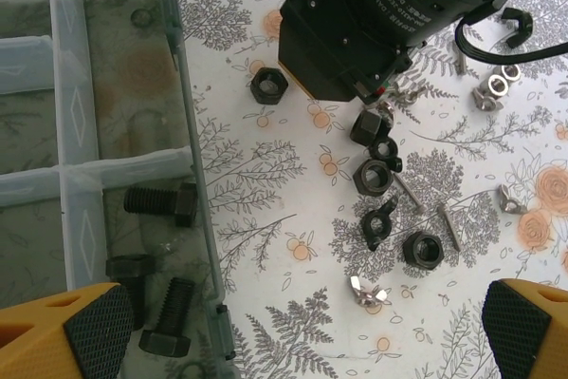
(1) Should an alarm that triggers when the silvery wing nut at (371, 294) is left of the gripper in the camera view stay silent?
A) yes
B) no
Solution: A) yes
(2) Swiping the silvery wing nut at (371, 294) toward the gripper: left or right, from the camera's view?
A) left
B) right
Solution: A) left
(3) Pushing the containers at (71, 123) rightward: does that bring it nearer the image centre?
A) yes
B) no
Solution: A) yes
